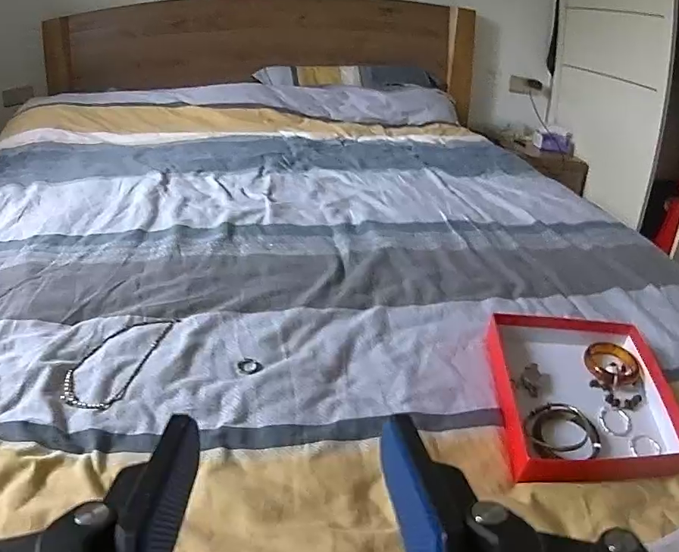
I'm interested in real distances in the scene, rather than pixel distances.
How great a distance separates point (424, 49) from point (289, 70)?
60.2 cm

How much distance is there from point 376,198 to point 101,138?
2.993ft

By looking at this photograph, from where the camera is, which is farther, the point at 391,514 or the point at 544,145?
the point at 544,145

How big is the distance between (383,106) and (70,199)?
1156 millimetres

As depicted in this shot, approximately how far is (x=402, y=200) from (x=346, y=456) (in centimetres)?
64.1

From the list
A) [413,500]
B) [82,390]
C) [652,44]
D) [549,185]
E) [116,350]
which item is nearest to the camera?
[413,500]

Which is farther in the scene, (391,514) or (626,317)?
(626,317)

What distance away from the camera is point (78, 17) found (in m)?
1.509

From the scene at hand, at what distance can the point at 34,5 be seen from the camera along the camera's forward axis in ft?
4.755

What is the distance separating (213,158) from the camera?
1.122 metres

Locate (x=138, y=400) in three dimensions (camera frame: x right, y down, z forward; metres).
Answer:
(-0.191, 0.119, 0.404)

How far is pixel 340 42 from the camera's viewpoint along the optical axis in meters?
1.765

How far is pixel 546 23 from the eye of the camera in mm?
1883

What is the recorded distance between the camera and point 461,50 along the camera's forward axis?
6.019 ft

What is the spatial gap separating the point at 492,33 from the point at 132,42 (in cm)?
158.7

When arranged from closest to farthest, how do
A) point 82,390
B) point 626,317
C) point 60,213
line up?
1. point 82,390
2. point 626,317
3. point 60,213

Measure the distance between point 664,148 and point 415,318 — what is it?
1.564 meters

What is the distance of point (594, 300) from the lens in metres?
0.621

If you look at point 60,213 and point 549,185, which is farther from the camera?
point 549,185

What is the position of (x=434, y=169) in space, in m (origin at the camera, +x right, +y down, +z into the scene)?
(0.243, -0.270, 1.145)

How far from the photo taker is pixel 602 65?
1638 millimetres

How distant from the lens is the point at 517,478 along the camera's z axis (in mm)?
354

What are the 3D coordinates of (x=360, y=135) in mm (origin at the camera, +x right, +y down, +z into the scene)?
(72, -447, 1438)
